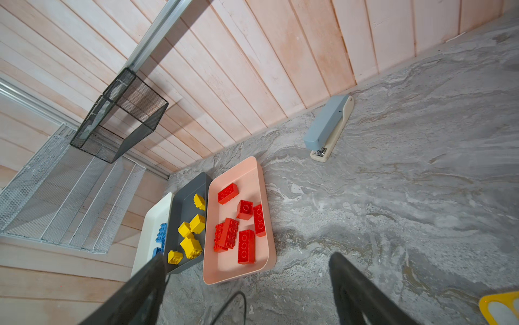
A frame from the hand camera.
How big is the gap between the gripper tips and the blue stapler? About 0.334 m
